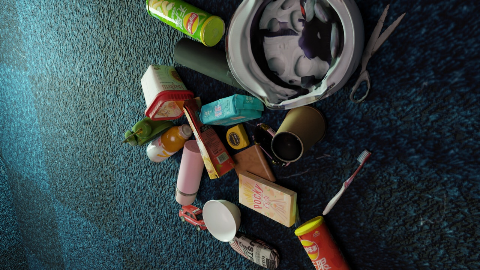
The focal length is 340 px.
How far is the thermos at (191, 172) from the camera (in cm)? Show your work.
Edge pixels: (195, 140), (182, 205)
True size across the line of sight ≈ 19.1 cm
Size in pixels = √((195 - 182)² + (205 - 140)²) = 66 px
Depth = focal length · true size / size in pixels = 340 · 19.1 / 66 = 98.4 cm
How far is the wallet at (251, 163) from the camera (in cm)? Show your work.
Edge pixels: (255, 144), (272, 182)
True size across the line of sight ≈ 10.3 cm
Size in pixels = √((272 - 255)² + (182 - 144)²) = 42 px
Depth = focal length · true size / size in pixels = 340 · 10.3 / 42 = 83.4 cm
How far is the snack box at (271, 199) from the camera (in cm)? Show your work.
Edge pixels: (238, 186), (296, 211)
True size across the line of sight ≈ 15.0 cm
Size in pixels = √((296 - 238)² + (211 - 186)²) = 63 px
Depth = focal length · true size / size in pixels = 340 · 15.0 / 63 = 81.0 cm
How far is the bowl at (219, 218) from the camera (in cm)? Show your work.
Edge pixels: (221, 199), (221, 241)
True size across the line of sight ≈ 11.3 cm
Size in pixels = 241 - 199 = 42 px
Depth = focal length · true size / size in pixels = 340 · 11.3 / 42 = 91.5 cm
